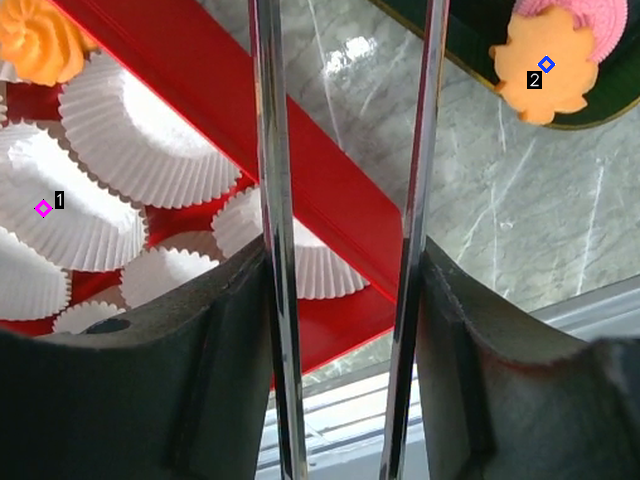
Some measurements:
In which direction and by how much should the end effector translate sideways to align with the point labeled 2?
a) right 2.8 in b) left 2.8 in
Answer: a
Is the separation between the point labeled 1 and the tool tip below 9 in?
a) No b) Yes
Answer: b
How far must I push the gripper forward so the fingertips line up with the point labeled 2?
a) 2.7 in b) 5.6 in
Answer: a
